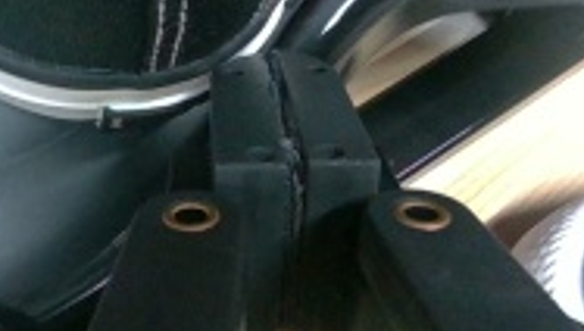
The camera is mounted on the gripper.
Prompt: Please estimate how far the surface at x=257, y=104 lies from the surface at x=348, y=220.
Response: 22 millimeters

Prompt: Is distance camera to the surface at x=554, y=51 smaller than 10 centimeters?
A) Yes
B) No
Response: B

